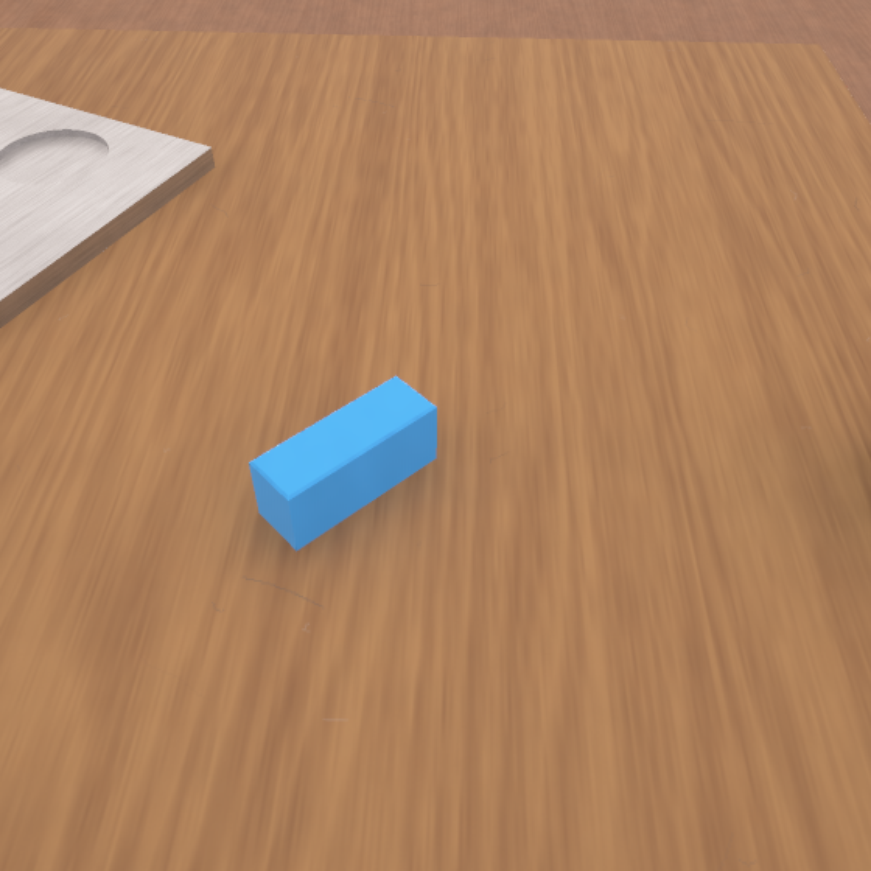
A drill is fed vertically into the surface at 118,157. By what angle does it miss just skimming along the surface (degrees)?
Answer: 90
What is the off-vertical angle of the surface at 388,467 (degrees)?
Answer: 0
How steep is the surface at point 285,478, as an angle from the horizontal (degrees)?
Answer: 1
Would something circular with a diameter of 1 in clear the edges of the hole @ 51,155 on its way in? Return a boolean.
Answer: true
